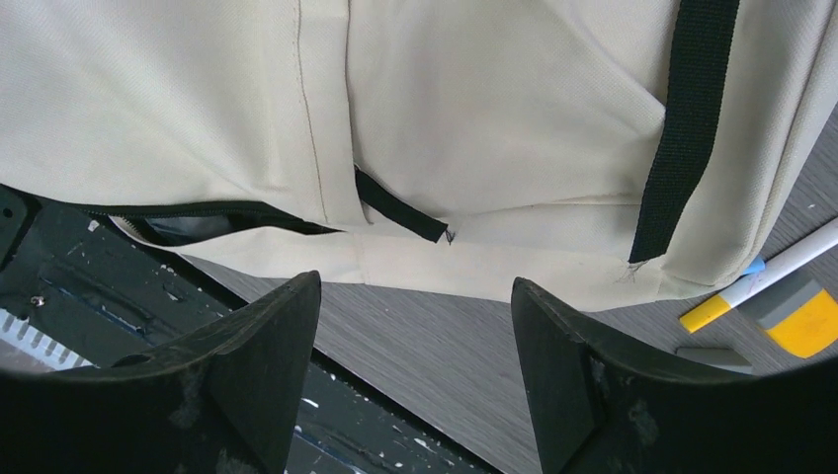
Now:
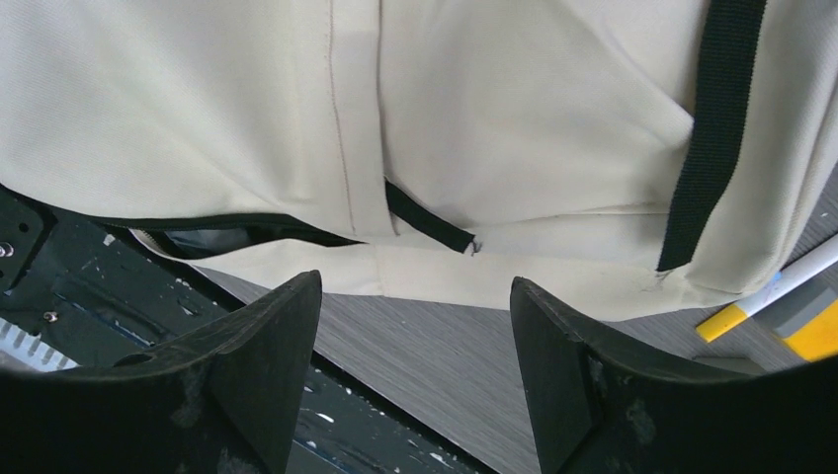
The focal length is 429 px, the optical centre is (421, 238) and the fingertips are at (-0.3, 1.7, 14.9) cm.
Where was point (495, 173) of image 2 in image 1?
[468, 162]
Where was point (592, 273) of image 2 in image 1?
[569, 263]
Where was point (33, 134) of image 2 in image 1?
[1, 120]
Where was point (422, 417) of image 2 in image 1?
[406, 403]
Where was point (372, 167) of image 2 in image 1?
[342, 155]
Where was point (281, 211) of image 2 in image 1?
[257, 199]
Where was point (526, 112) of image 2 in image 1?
[497, 100]
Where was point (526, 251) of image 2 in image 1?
[501, 240]
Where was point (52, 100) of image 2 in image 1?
[19, 84]
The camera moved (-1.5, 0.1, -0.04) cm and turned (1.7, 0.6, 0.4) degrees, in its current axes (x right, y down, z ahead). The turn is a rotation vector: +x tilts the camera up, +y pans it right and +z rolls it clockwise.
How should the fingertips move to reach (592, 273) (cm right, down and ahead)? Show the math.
Match in image 1: (569, 263)
Lens distortion: small
Corrected for the turn = (569, 263) rotated by (-1.7, -0.6, -0.4) degrees = (565, 275)
Disparity in x = 565 − 592 = -27 px
Pixels from centre = 565 − 421 = 144 px
Depth = (focal length × move right − pixels from centre × move ahead) / disparity = (429 × (-1.5) − 144 × (-0.04)) / (-27) = (-643.5 − (-5.76)) / (-27) = -637.74 / (-27) = 23.6 cm
Right of the camera = (x − centre x) × depth / focal length = (592 − 421) × 23.6 / 429 = 9.4 cm
Down from the camera = (y − centre y) × depth / focal length = (273 − 238) × 23.6 / 429 = 1.9 cm
From the fingertips = (right, down, depth) − fingertips = (9.4, 1.9, 23.6) − (-0.3, 1.7, 14.9) = (9.7, 0.2, 8.7) cm
Between the fingers? no
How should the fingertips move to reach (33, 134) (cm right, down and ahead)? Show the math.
Match in image 1: (1, 120)
Lens distortion: small
Corrected for the turn = (1, 120) rotated by (-1.7, -0.6, -0.4) degrees = (-5, 135)
Disparity in x = -5 − 33 = -38 px
Pixels from centre = -5 − 421 = -426 px
Depth = (focal length × move right − pixels from centre × move ahead) / disparity = (429 × (-1.5) − (-426) × (-0.04)) / (-38) = (-643.5 − 17.04) / (-38) = -660.54 / (-38) = 17.4 cm
Right of the camera ≈ -16.0 cm
Down from the camera ≈ -4.3 cm
From the fingertips = (right, down, depth) − fingertips = (-16.0, -4.3, 17.4) − (-0.3, 1.7, 14.9) = (-15.7, -6.0, 2.5) cm
Between the fingers? no
